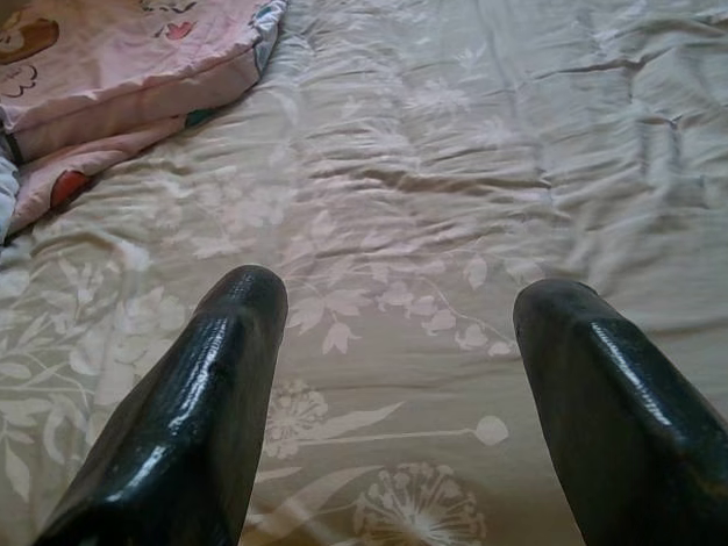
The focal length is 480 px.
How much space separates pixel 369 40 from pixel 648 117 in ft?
1.409

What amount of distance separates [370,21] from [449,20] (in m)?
0.133

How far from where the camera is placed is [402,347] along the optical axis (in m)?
0.375

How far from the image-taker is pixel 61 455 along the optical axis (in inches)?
14.15

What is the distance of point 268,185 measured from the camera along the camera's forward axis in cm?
54.1

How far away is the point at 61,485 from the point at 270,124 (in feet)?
1.513

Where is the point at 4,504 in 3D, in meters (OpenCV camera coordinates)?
(-0.269, 0.174, 0.350)

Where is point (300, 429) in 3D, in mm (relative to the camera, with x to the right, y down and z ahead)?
(-47, 117, 347)

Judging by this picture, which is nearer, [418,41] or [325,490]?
[325,490]

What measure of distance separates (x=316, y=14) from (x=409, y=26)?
0.186 m

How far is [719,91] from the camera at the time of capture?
514mm

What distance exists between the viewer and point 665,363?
2.57 inches

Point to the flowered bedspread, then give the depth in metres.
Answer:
(459, 225), 0.451 metres

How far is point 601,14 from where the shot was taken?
0.659 metres

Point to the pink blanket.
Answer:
[122,76]

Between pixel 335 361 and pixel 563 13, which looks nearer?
pixel 335 361

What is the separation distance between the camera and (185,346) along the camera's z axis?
0.224ft

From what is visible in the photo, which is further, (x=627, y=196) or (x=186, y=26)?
(x=186, y=26)

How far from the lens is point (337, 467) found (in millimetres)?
326
